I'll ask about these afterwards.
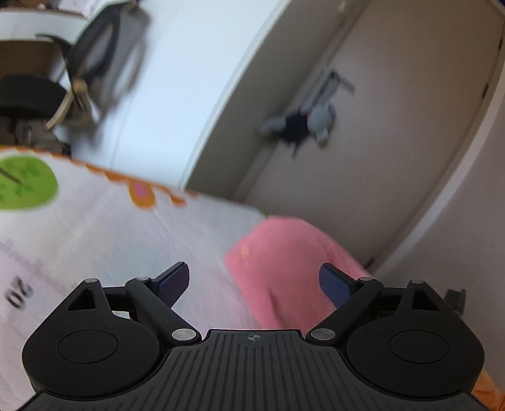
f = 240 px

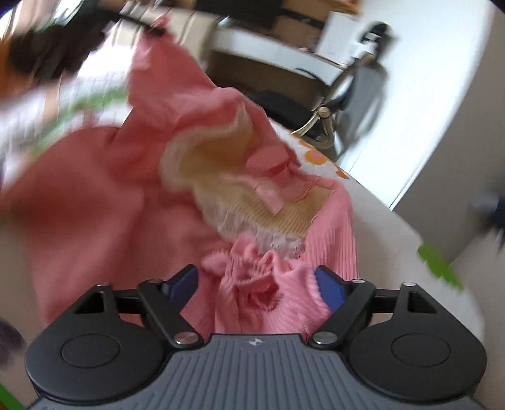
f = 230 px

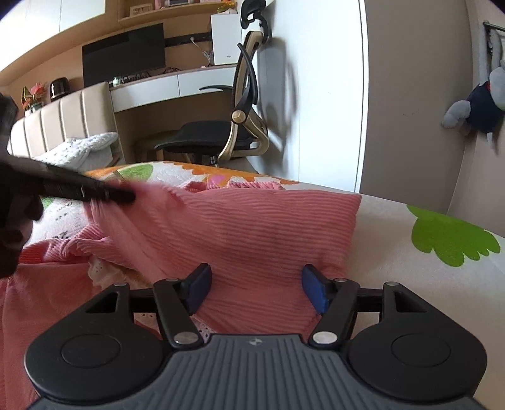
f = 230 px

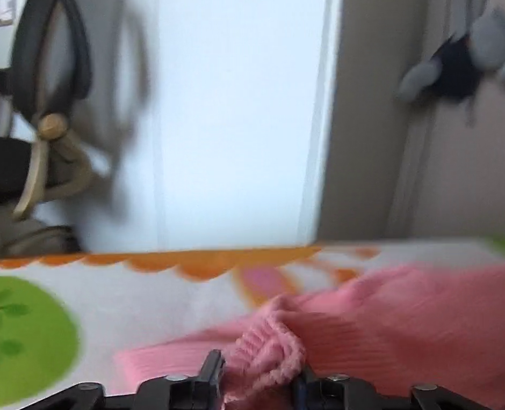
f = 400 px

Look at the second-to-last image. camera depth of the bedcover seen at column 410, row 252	183 mm
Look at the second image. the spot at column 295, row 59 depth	1325 mm
